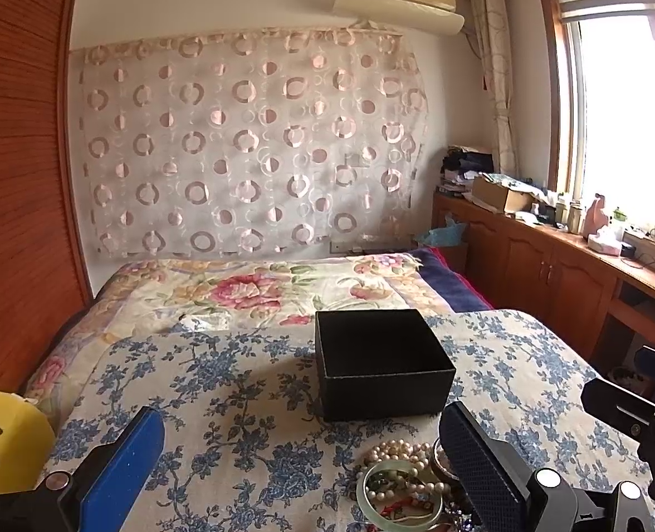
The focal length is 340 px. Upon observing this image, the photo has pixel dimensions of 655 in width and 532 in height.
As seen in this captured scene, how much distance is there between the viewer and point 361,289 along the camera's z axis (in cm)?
131.2

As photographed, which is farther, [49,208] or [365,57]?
[365,57]

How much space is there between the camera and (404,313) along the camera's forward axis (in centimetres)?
41.2

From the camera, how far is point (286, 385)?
1.176ft

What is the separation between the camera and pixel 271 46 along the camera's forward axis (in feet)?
5.960

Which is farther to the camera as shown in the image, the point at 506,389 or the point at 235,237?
the point at 235,237

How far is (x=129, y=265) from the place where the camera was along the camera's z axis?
4.443 feet

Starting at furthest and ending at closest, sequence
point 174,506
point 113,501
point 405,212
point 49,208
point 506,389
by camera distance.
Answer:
point 405,212, point 49,208, point 506,389, point 174,506, point 113,501

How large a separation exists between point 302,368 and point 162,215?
77.33 inches

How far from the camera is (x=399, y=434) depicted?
0.292 m

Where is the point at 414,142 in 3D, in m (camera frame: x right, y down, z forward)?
(0.599, -0.854, 2.196)

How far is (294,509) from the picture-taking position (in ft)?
0.700

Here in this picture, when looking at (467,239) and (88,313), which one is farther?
(467,239)

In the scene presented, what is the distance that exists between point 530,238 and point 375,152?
1130 mm

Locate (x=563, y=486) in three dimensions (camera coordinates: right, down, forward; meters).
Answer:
(0.058, 0.049, 0.054)

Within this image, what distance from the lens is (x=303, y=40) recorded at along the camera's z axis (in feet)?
6.054

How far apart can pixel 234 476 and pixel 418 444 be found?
16.7 centimetres

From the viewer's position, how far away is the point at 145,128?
1.799m

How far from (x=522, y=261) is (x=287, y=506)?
1.713 m

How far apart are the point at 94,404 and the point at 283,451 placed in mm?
225

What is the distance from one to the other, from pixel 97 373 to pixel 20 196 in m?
0.808

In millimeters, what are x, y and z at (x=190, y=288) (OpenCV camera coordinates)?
(-537, 80, 1268)

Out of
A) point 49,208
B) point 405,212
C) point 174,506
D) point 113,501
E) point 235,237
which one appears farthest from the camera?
point 405,212
